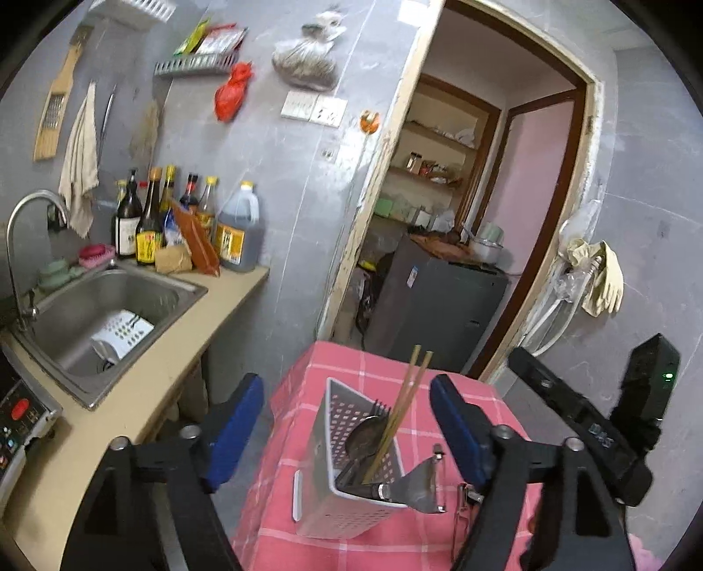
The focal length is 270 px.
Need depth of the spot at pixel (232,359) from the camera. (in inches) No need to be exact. Depth: 38 inches.
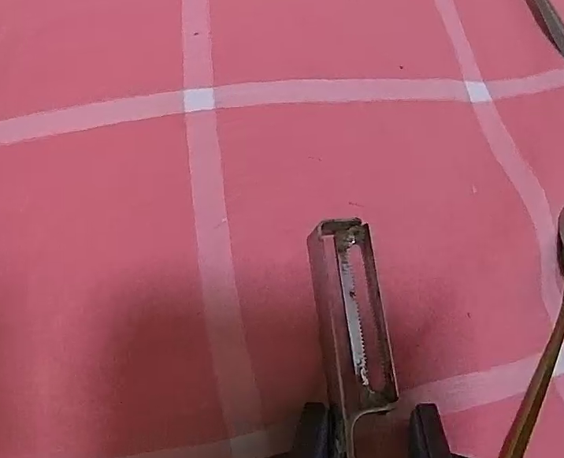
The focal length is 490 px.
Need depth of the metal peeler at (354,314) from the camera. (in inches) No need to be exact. Depth: 5 inches.
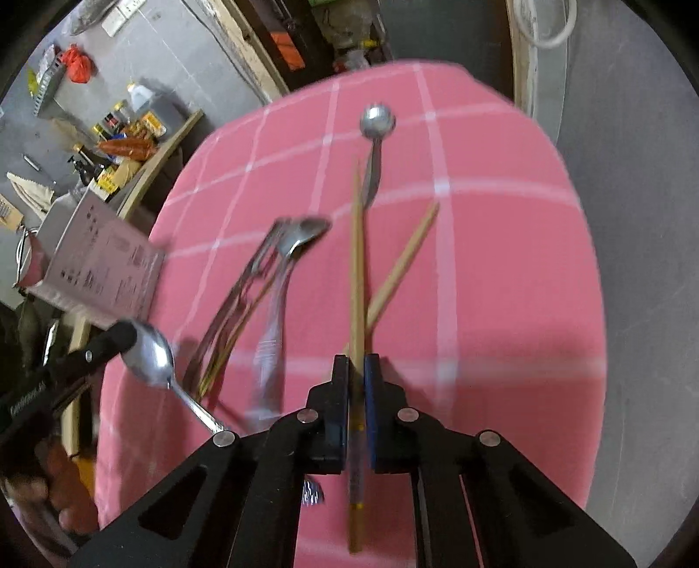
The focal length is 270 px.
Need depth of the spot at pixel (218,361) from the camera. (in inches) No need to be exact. Depth: 6 inches.
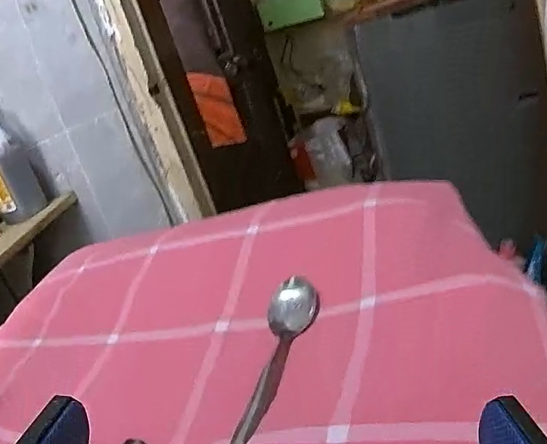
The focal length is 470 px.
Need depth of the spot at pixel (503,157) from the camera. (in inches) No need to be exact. Depth: 42 inches.
